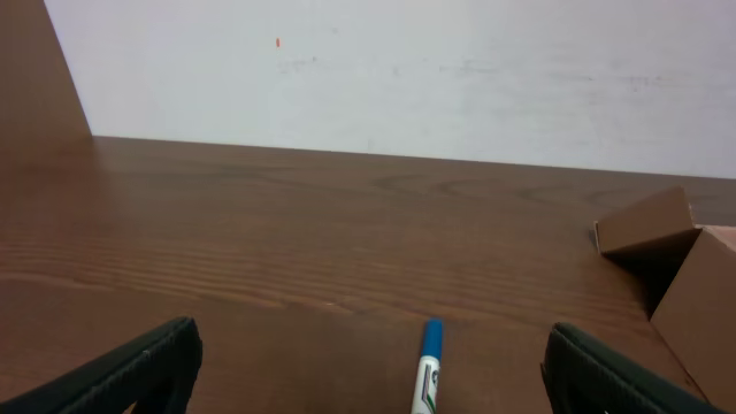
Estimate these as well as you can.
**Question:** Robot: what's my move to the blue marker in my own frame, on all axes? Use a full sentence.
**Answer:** The arm brings its fingertips to the blue marker by translating the gripper 4.1 cm right, 14.6 cm down and 11.1 cm forward.

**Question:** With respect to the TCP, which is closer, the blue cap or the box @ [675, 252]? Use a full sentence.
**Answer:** The jaws are nearer to one of the blue cap and the box, namely the blue cap.

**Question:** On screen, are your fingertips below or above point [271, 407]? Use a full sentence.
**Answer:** The fingertips appear above point [271, 407] in the camera image.

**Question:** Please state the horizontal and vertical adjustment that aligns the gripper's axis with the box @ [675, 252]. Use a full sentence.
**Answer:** The in-plane displacement from the gripper axis to the box @ [675, 252] amounts to 27.2 cm right and 10.8 cm down.

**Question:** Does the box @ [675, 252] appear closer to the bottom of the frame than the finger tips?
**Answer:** No.

